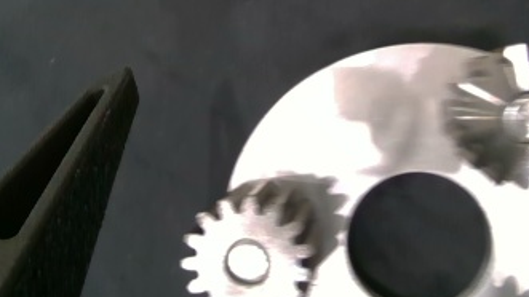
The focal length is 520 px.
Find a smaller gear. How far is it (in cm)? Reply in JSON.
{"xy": [253, 248], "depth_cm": 16.2}
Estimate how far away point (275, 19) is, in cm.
18.8
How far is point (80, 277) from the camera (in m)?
0.094
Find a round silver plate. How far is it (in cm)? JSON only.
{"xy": [352, 131], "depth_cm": 18.2}
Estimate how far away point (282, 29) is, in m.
0.188
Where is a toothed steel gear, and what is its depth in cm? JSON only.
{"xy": [491, 107], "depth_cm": 17.2}
